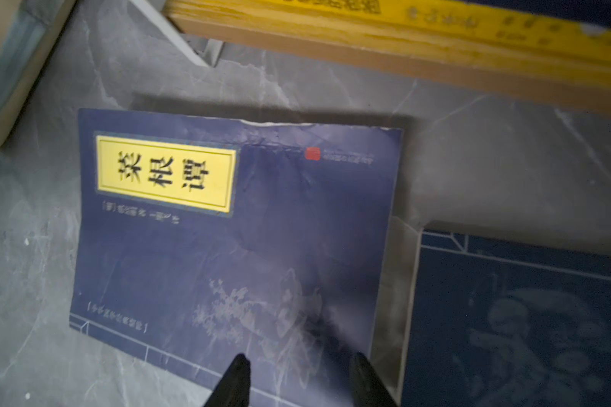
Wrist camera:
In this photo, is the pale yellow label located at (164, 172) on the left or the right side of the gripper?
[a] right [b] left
[b] left
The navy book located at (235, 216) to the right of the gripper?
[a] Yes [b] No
[b] No
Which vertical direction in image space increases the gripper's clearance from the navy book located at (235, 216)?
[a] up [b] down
[b] down
